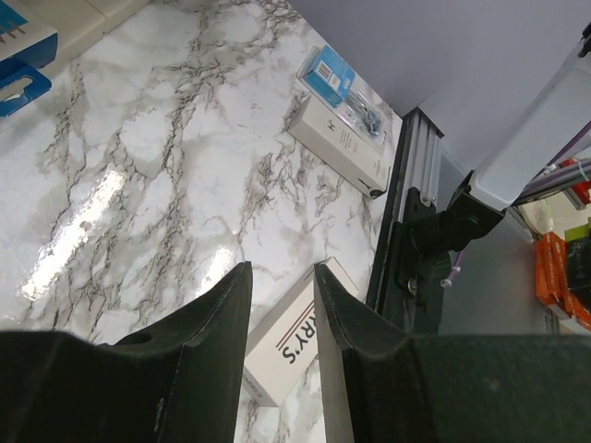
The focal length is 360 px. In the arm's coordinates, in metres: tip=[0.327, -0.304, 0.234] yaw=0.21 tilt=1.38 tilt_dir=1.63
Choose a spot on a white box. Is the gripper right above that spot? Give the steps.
White box: pixel (317, 128)
Where the gripper would land: (143, 338)
Offset right in the image ≈ 0.164 m
Offset up in the image ≈ 0.280 m
Image right, in the arm's axes = (cos(yaw), sin(yaw)) = (cos(0.21), sin(0.21)) = (0.978, 0.208)
Image up, in the arm's axes = (-sin(yaw), cos(yaw)) = (-0.208, 0.978)
Move = offset right × image right + offset up × image up = 0.164 × (0.978, 0.208) + 0.280 × (-0.208, 0.978) = (0.102, 0.308) m
Target = tip + move = (0.327, -0.304) + (0.102, 0.308) = (0.429, 0.004) m
Length of the move = √(0.102² + 0.308²) = 0.324 m
Lined up (within 0.02 m)? 0.324 ≥ 0.02, so no
